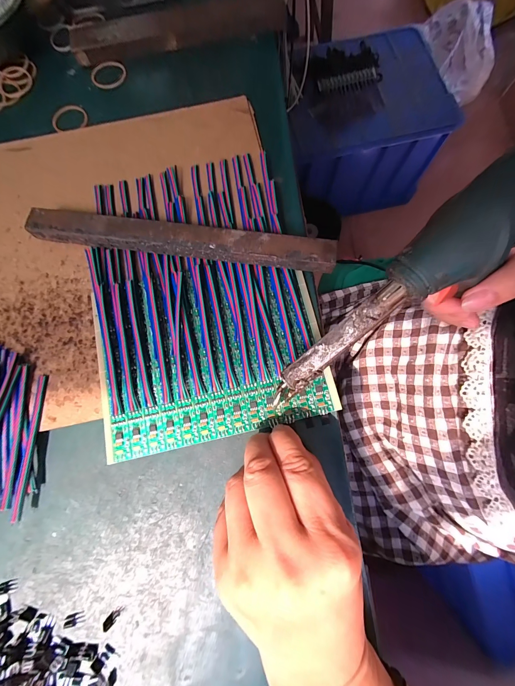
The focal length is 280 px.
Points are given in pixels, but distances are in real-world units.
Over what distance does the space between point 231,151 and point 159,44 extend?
5.65 inches

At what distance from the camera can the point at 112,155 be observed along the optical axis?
0.796 feet

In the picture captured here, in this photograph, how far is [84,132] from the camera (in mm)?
249

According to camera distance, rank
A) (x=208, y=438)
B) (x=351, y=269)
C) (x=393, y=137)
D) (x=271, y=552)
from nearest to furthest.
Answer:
(x=271, y=552), (x=208, y=438), (x=351, y=269), (x=393, y=137)

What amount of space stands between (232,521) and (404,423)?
211 millimetres

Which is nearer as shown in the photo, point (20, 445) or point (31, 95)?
point (20, 445)

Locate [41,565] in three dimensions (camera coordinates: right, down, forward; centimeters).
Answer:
(-14.4, 14.9, 18.5)

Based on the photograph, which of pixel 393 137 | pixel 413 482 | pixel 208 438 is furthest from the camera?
pixel 393 137

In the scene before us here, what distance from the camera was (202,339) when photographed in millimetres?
208

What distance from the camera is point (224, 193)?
0.760 ft

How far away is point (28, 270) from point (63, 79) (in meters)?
0.209

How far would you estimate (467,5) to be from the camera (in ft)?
2.868

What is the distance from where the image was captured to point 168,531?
188 millimetres

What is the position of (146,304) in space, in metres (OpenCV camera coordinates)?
(-0.087, -0.030, 0.216)

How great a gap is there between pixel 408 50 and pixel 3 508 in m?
1.342

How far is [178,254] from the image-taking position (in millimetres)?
214

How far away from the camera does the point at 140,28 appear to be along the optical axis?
10.29 inches

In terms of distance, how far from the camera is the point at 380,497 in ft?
0.942

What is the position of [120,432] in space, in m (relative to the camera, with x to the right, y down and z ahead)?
(-0.096, 0.063, 0.193)

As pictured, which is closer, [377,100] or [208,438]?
[208,438]

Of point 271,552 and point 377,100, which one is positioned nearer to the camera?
point 271,552

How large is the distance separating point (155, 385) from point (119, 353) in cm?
3.8

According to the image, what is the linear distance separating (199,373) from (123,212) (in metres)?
0.153
